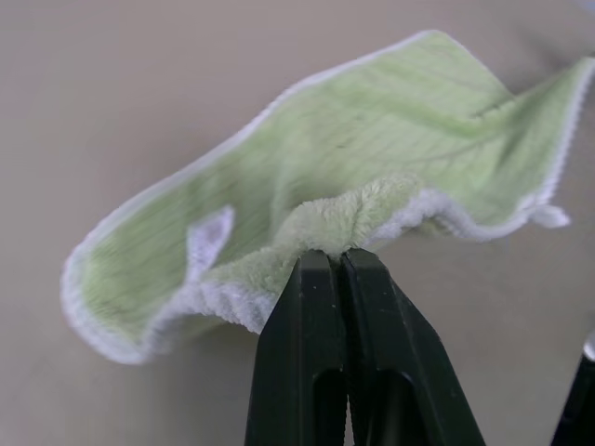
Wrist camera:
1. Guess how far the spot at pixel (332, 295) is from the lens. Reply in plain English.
Seen from the camera, the spot at pixel (332, 295) lies at a depth of 2.8 in.
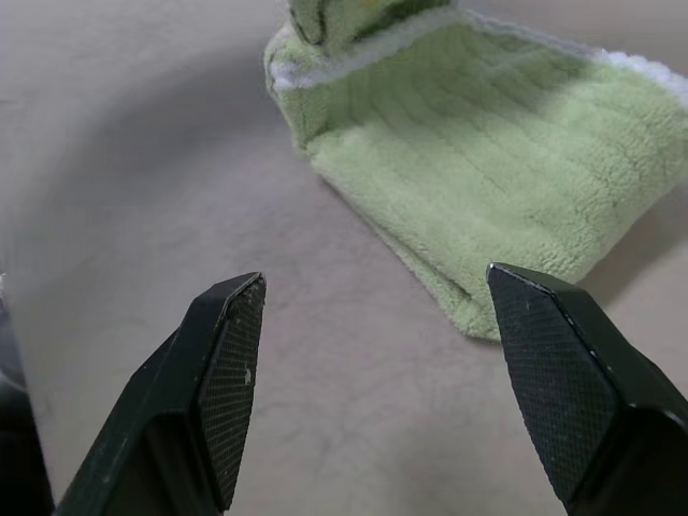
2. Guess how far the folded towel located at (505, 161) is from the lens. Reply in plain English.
Seen from the camera, the folded towel located at (505, 161) lies at a depth of 7.2 in.
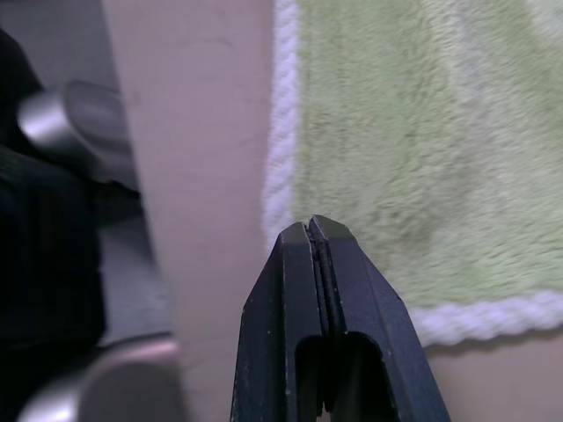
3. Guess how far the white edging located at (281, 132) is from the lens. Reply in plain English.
Seen from the camera, the white edging located at (281, 132) lies at a depth of 4.6 in.
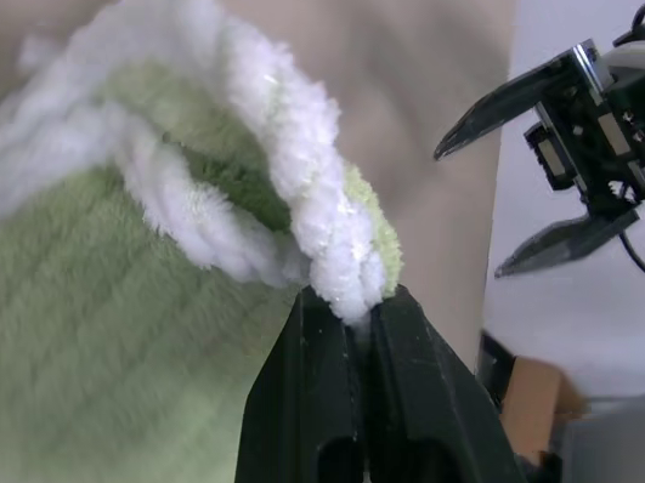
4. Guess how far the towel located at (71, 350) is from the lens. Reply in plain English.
Seen from the camera, the towel located at (71, 350) lies at a depth of 3.9 in.
